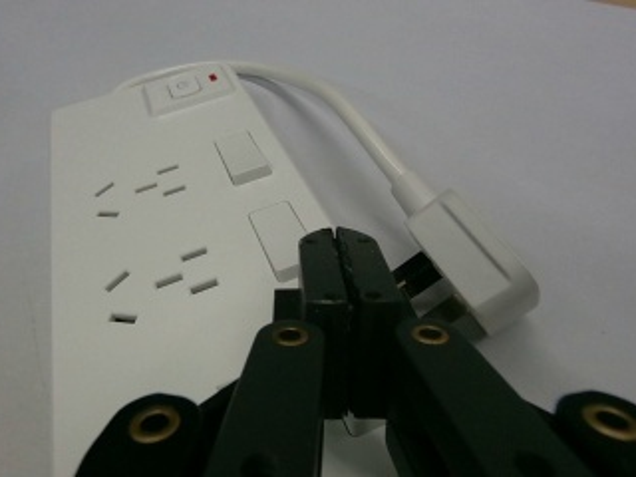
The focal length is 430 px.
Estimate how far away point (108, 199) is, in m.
0.148
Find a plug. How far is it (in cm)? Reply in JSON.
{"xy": [476, 261], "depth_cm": 10.6}
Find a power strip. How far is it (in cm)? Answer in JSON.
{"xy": [185, 203], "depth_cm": 14.2}
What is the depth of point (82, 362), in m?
0.107
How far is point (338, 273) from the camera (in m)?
0.086
